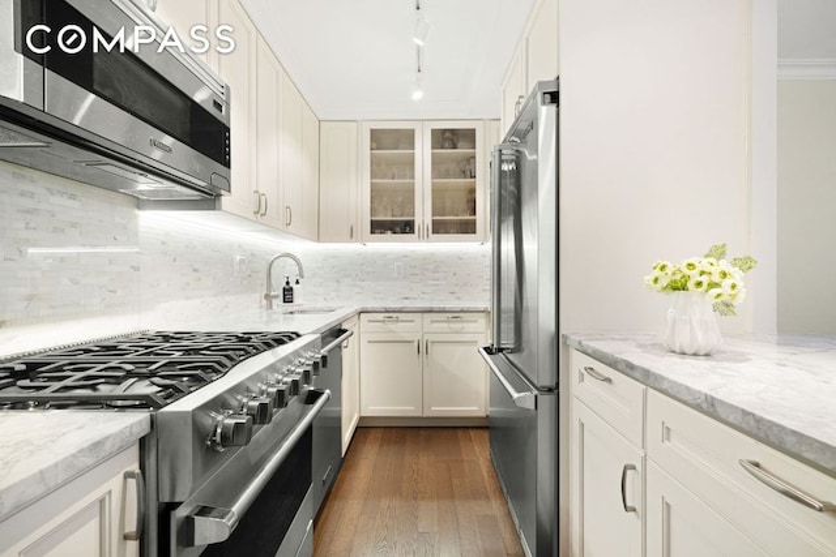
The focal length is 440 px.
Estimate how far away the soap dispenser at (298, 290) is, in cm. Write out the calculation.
Endpoints: (298, 277), (298, 304)
True size ≈ 19.9 cm
Size in pixels = 304 - 277 = 27 px
Depth = focal length · true size / size in pixels = 440 · 19.9 / 27 = 324.3 cm
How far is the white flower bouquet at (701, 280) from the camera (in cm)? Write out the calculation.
Endpoints: (653, 265), (744, 298)
True size ≈ 26.4 cm
Size in pixels = √((744 - 653)² + (298 - 265)²) = 97 px
Depth = focal length · true size / size in pixels = 440 · 26.4 / 97 = 119.8 cm
